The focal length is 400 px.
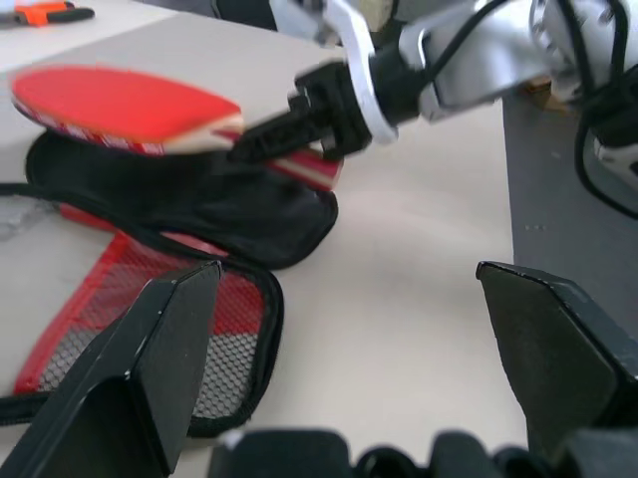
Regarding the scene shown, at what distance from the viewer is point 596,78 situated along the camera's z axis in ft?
0.680

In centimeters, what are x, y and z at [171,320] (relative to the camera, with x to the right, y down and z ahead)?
(-2.6, 1.4, 7.0)

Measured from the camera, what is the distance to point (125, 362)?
0.058 metres

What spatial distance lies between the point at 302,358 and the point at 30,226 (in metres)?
0.229

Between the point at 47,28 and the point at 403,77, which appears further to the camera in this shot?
the point at 47,28

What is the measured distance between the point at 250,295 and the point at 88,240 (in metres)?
0.135

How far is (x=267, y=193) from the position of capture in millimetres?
323

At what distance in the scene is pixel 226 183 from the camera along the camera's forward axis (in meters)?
0.319

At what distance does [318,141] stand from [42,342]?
207mm

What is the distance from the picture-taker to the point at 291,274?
0.290 meters

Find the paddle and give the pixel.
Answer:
(120, 106)

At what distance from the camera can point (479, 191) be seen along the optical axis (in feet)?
1.312

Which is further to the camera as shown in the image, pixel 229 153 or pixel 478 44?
pixel 229 153

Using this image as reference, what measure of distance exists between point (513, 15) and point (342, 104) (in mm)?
104

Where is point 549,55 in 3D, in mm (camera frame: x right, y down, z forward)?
(126, -102, 211)

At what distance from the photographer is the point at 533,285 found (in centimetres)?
8.0

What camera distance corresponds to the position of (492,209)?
378 mm

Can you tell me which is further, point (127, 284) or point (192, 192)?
point (192, 192)
